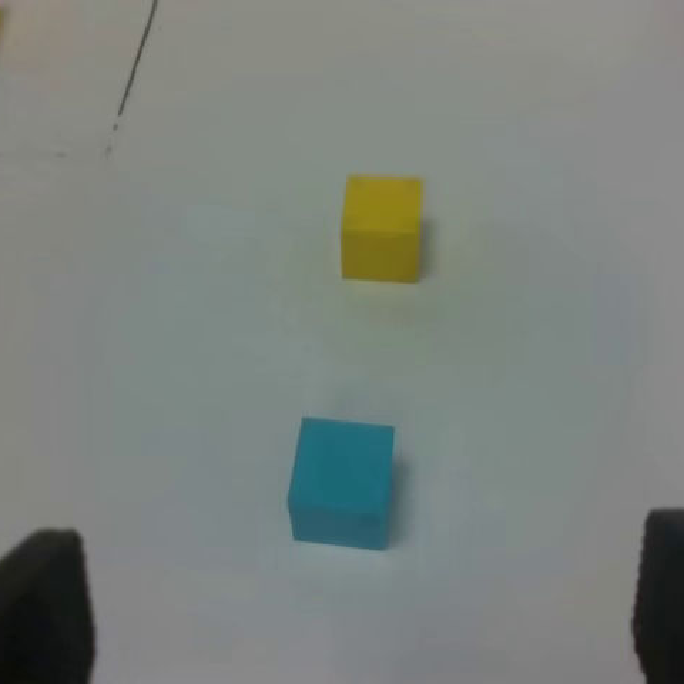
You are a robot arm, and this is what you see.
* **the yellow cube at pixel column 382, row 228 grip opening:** 40mm.
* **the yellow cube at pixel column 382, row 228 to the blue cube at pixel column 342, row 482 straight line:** 145mm.
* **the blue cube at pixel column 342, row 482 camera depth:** 341mm.
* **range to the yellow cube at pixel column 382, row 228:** 429mm.
